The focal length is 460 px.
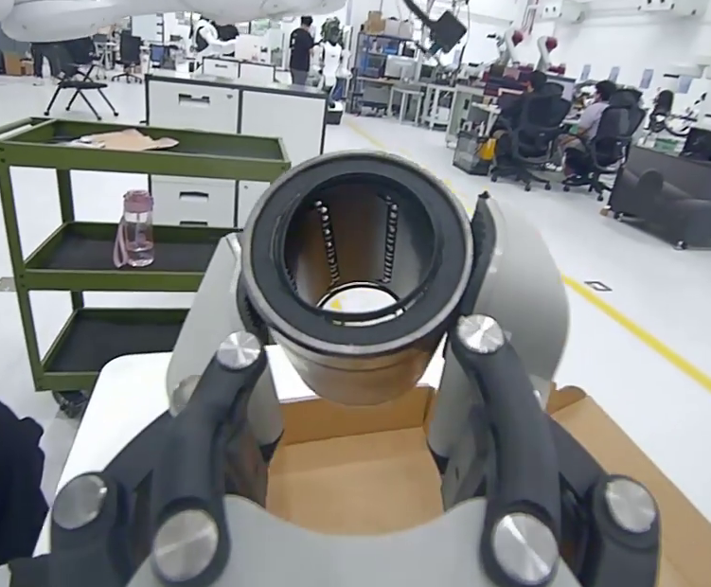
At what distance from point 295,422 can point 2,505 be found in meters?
0.519

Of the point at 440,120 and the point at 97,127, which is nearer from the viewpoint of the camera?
the point at 97,127

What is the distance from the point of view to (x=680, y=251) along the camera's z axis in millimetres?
2867

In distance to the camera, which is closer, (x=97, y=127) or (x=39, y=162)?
(x=39, y=162)

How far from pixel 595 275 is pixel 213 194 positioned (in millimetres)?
2026

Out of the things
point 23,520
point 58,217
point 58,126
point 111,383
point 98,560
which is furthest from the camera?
point 58,217

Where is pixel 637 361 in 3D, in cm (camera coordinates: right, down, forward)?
(110.8, 27.3, 175.9)

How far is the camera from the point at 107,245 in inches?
53.58

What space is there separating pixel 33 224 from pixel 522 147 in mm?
3597

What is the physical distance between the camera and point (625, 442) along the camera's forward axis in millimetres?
575

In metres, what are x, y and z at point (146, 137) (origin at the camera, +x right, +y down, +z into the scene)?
(-0.588, -0.430, 1.227)

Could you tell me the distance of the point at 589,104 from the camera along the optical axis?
371.7 cm

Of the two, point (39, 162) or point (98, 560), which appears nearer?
point (98, 560)

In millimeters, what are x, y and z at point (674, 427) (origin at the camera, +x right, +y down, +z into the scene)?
(1032, 441, 1448)

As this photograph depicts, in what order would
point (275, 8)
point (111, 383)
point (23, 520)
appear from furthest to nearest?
point (23, 520) > point (111, 383) > point (275, 8)

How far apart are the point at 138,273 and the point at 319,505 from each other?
0.886 m

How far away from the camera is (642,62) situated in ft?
17.780

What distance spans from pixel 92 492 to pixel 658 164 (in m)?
3.742

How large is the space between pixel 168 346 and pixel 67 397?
12.28 inches

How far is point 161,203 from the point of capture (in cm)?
194.9

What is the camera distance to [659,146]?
3083mm

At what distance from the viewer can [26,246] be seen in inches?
85.58

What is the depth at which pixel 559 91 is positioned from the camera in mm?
3392
